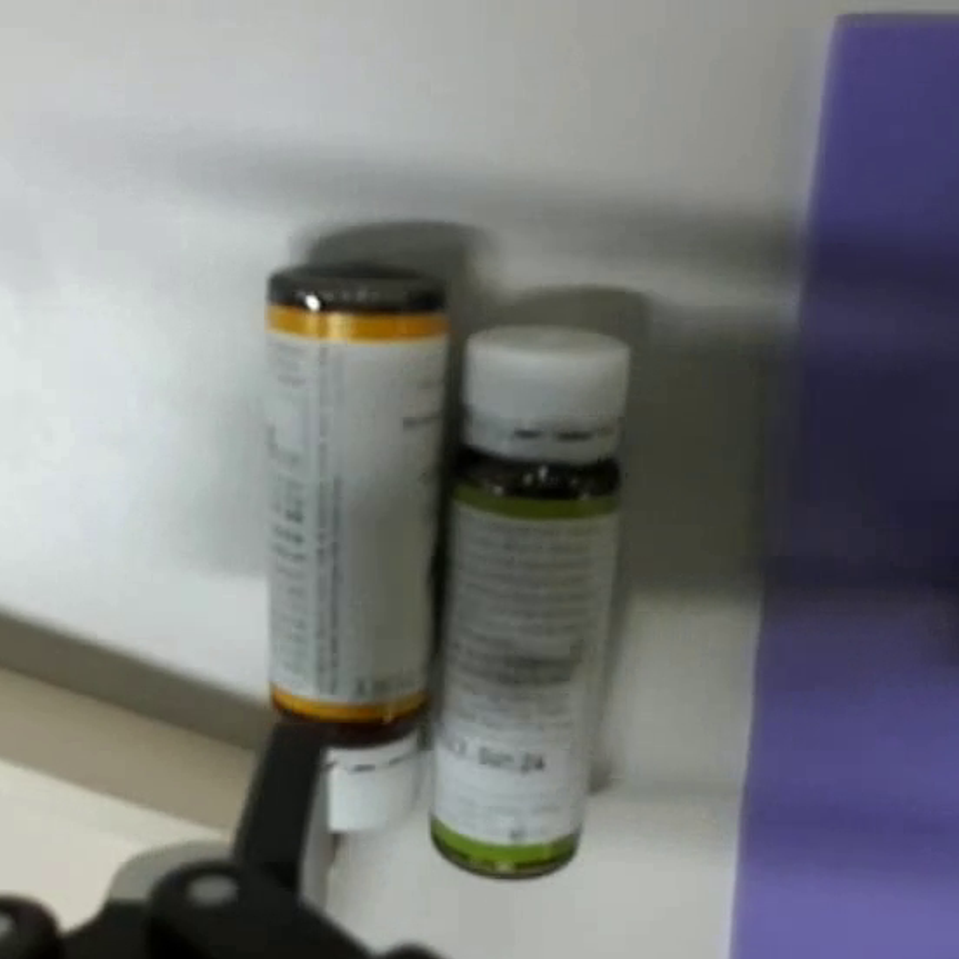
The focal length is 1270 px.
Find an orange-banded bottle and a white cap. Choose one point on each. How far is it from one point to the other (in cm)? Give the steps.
Orange-banded bottle: at (357, 315), depth ~ 15.8 cm
White cap: at (542, 370), depth ~ 16.5 cm
Offset in the image plane ~ 2.4 cm
Depth offset = 16.5 - 15.8 = 0.7 cm
Straight-line distance = sqrt(offset in the image plane**2 + depth offset**2) = sqrt(2.4**2 + 0.7**2) = 2.5 cm
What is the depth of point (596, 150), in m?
0.171
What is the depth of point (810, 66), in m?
0.167
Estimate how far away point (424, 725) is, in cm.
20.0
